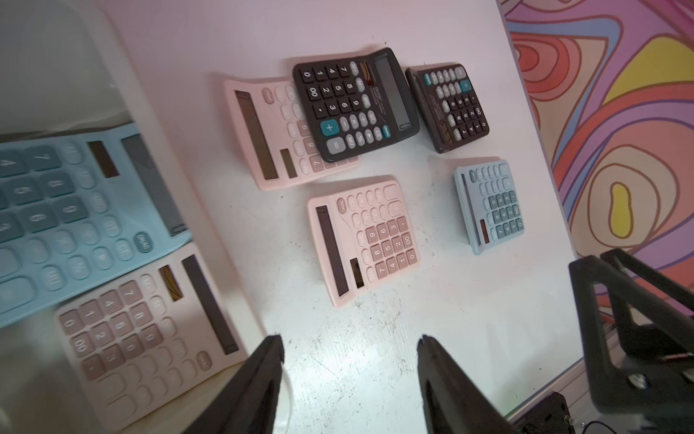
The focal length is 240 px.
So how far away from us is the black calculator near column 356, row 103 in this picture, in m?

Somewhere near 0.31 m.

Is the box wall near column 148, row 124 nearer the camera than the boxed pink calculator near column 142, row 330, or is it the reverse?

Should be the box wall.

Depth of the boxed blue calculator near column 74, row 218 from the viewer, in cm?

Looks like 19 cm.

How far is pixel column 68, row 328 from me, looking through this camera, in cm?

I'd estimate 22 cm.

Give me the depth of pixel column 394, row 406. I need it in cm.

Pixel column 394, row 406 sits about 31 cm away.

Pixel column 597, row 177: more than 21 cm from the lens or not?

Yes

